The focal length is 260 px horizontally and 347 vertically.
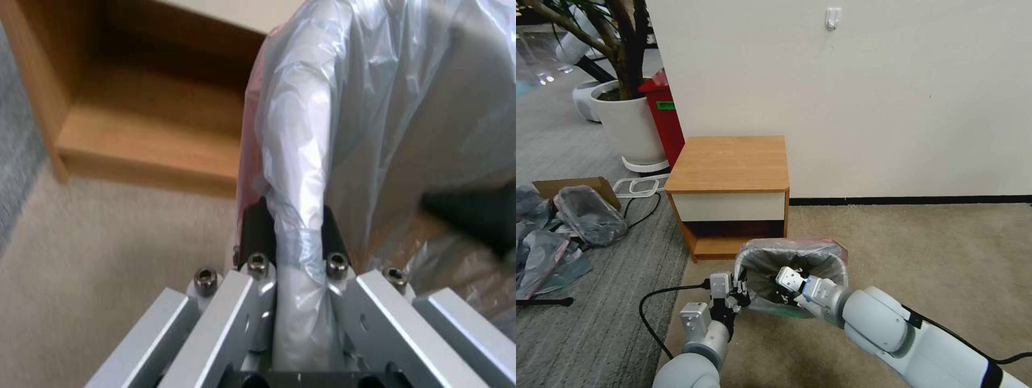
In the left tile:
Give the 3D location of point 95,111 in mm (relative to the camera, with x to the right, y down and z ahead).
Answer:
(-284, -109, 456)

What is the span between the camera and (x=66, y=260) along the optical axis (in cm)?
39.6

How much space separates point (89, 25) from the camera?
1.586 feet

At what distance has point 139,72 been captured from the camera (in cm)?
53.6

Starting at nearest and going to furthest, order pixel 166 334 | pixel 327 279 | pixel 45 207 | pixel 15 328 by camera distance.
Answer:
pixel 166 334 → pixel 327 279 → pixel 15 328 → pixel 45 207

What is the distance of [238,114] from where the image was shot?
0.564 metres

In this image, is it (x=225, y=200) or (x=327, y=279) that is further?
(x=225, y=200)

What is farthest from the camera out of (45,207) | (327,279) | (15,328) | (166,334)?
(45,207)

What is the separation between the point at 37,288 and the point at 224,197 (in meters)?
0.306

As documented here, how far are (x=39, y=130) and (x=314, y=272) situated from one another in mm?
448

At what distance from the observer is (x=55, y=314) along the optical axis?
36.2 cm

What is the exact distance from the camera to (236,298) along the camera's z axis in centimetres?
8.2

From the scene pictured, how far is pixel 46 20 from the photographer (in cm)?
34.8

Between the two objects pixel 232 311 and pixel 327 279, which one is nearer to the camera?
pixel 232 311

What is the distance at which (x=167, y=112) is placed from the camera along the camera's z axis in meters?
0.506

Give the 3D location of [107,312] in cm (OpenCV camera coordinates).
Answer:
(-21.9, 12.8, 38.1)

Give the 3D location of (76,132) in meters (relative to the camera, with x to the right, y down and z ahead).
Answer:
(-0.296, -0.076, 0.425)

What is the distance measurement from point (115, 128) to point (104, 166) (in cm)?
5.3

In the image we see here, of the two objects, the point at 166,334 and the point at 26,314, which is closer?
the point at 166,334

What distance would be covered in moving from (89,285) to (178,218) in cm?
15.7

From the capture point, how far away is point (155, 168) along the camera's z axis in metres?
0.451

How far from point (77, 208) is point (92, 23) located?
10.64 inches

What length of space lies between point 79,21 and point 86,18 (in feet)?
0.108
